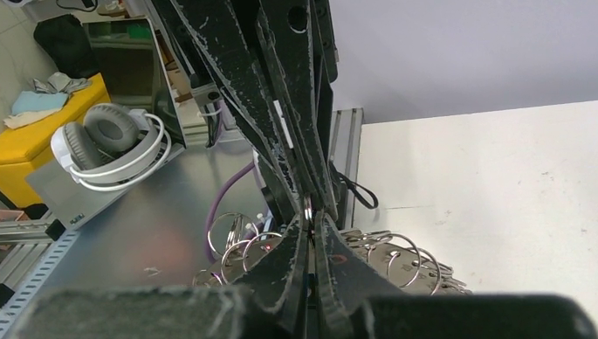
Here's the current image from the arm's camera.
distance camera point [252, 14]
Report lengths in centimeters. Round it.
14
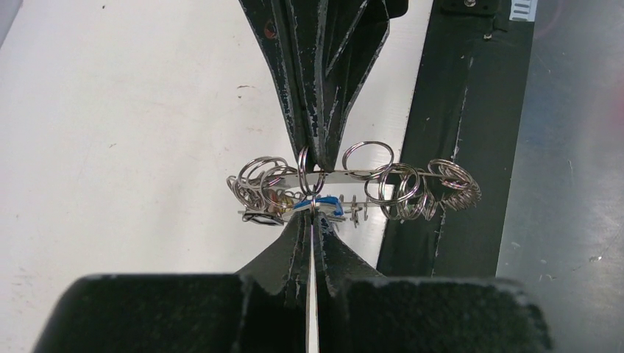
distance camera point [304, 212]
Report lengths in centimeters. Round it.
14
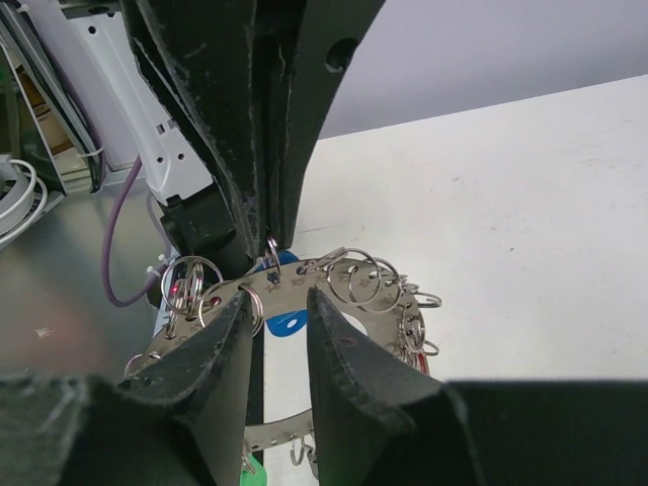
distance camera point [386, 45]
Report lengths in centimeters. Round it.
70
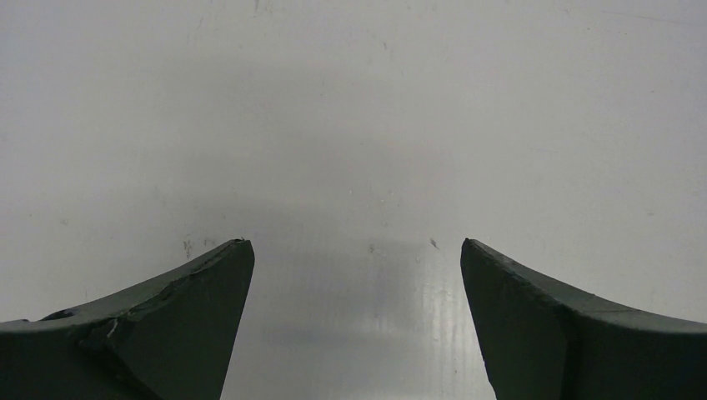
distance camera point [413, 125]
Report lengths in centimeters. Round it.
23
